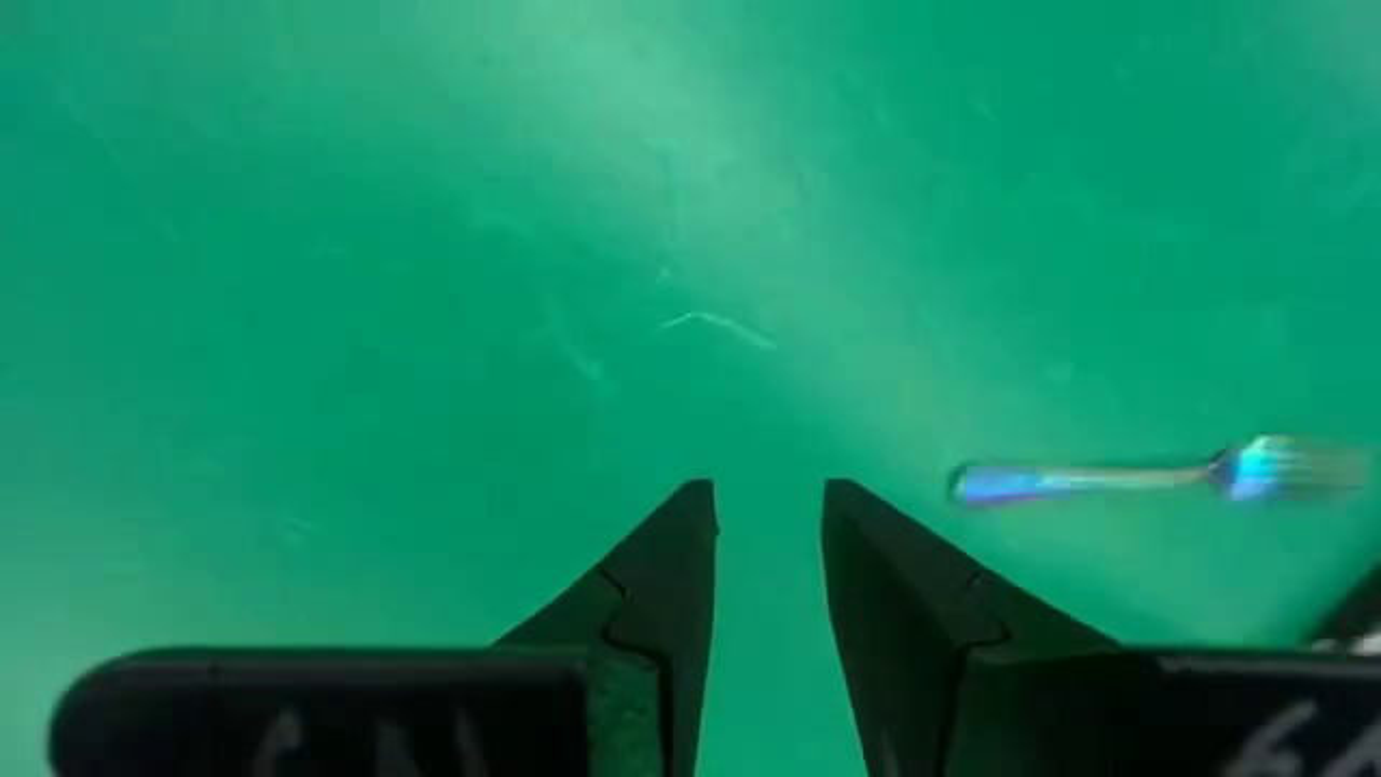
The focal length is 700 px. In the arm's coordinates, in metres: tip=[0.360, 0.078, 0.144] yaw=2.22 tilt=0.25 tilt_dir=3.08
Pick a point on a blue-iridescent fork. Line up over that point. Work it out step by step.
Blue-iridescent fork: pixel (1142, 473)
Where the gripper would land: (657, 373)
Offset right in the picture ≈ 0.223 m
Offset up in the picture ≈ -0.051 m
Picture right, in the arm's axes = (cos(yaw), sin(yaw)) = (cos(2.22), sin(2.22)) = (-0.605, 0.797)
Picture up, in the arm's axes = (-sin(yaw), cos(yaw)) = (-0.797, -0.605)
Move = offset right * picture right + offset up * picture up = 0.223 * (-0.605, 0.797) + (-0.051) * (-0.797, -0.605) = (-0.094, 0.209) m
New position = tip + move = (0.360, 0.078) + (-0.094, 0.209) = (0.266, 0.287) m
Distance to move = sqrt((-0.094)^2 + 0.209^2) = 0.229 m
Lined up before moving (within 0.02 m)? 0.229 >= 0.02, so no
